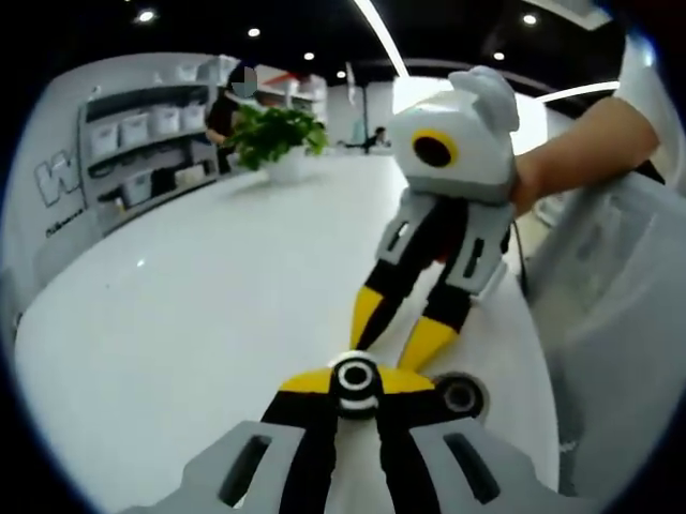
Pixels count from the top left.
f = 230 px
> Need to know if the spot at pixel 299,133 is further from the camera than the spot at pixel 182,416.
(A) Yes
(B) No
A
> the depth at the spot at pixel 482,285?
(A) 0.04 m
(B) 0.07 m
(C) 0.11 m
C
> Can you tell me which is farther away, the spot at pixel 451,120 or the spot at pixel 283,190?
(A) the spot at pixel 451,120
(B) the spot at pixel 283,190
B
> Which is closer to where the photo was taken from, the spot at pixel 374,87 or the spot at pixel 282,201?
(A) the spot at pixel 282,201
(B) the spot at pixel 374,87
A
